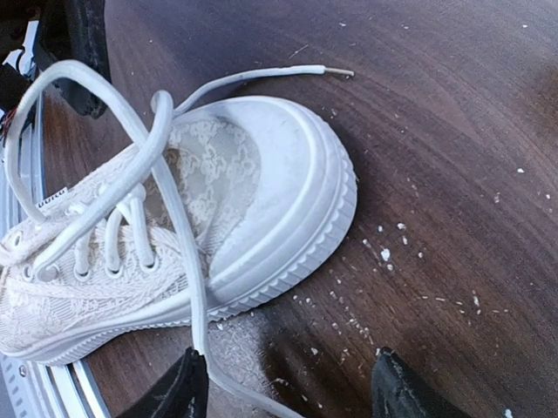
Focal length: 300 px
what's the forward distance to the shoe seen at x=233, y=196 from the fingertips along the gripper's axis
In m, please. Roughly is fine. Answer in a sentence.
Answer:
The approach depth from the fingertips to the shoe seen at x=233, y=196 is about 0.04 m.
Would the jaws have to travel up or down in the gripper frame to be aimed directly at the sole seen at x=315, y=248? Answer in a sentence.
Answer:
In the tool frame, the vertical direction toward the sole seen at x=315, y=248 is up.
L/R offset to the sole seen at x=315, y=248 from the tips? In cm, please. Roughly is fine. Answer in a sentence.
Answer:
The arm's lateral step to align the jaws with the sole seen at x=315, y=248 is 1 cm to the right.
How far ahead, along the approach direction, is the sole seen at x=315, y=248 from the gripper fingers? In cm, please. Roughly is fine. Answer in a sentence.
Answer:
Ignoring sideways offset, the sole seen at x=315, y=248 is ahead of the fingertips along the gripper's pointing direction by 3 cm.
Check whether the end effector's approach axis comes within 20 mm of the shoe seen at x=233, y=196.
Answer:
No
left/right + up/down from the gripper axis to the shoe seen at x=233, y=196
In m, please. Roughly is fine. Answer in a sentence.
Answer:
The in-plane displacement from the gripper axis to the shoe seen at x=233, y=196 amounts to 0.02 m to the left and 0.05 m up.
